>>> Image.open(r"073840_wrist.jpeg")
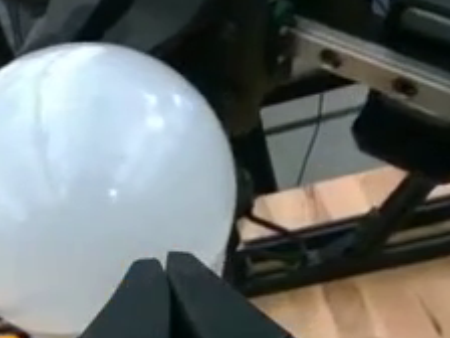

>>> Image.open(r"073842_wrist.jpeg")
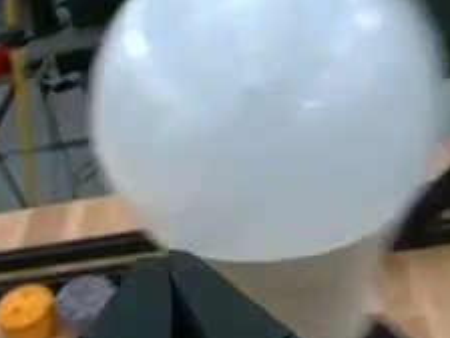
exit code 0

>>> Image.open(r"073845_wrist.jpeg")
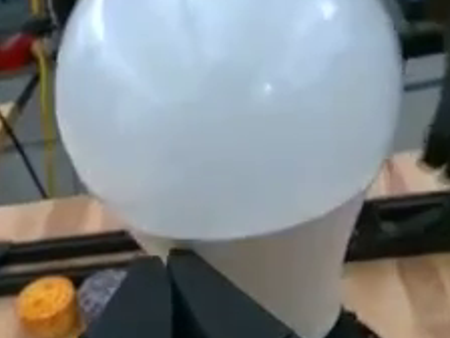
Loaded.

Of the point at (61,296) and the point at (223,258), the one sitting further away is the point at (61,296).
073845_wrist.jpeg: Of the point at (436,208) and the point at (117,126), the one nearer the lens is the point at (117,126).
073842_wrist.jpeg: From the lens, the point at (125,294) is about nine centimetres away.
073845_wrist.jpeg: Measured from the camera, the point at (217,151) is eleven centimetres away.
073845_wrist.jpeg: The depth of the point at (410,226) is seventy-one centimetres.
